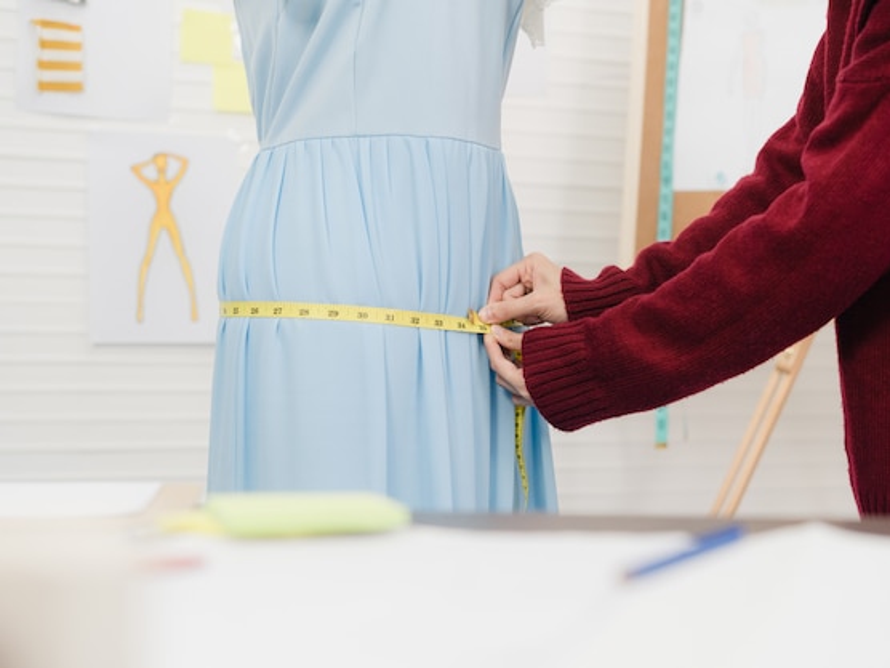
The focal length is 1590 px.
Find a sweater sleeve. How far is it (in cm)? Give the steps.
Location: (716, 221)
Opposite edges: (572, 317), (821, 112)
Apparent size = √((821 - 572)² + (317 - 112)²) = 323 px
True size ≈ 30.9 cm
Distance = focal length × true size / apparent size = 1590 × 30.9 / 323 = 152.1 cm
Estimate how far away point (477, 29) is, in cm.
144.0
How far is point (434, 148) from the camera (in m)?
1.43
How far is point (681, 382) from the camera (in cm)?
133.3
